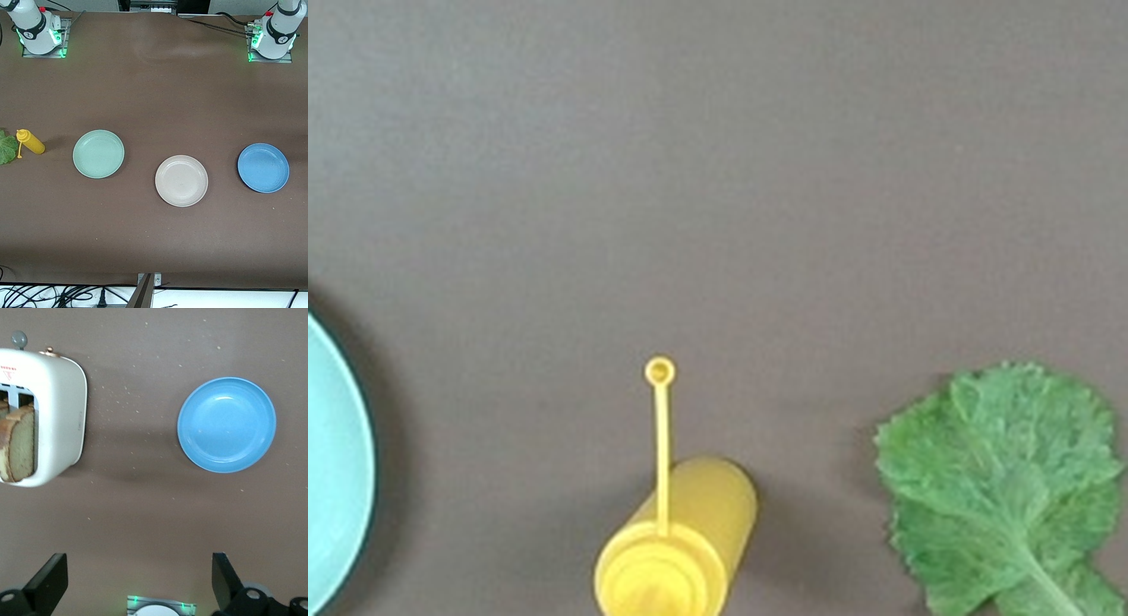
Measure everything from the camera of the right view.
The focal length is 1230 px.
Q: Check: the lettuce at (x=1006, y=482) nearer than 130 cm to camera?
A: yep
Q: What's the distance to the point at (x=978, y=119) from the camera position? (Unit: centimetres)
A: approx. 55.2 cm
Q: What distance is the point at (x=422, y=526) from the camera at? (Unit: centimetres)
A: approx. 59.6 cm
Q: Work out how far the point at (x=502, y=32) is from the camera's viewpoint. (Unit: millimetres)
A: approx. 580 mm
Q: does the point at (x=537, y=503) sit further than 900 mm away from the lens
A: nope
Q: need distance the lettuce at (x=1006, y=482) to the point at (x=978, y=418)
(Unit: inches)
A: approx. 1.2 in
